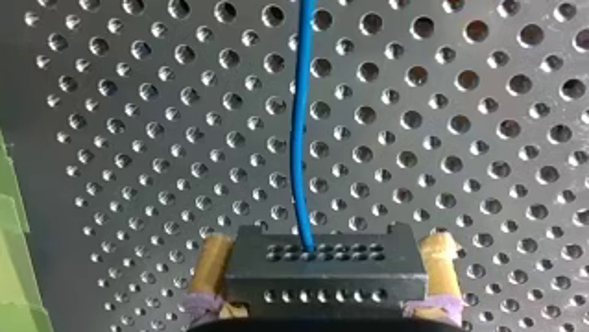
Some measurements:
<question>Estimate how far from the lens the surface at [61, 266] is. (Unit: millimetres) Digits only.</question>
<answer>339</answer>
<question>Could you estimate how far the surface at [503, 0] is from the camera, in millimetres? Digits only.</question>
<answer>203</answer>
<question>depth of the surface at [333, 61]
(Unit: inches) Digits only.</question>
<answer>9.1</answer>
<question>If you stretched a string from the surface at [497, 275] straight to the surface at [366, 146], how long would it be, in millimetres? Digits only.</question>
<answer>95</answer>
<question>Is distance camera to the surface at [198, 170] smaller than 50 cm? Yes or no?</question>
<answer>yes</answer>
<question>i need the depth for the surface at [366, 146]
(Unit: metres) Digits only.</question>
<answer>0.248</answer>
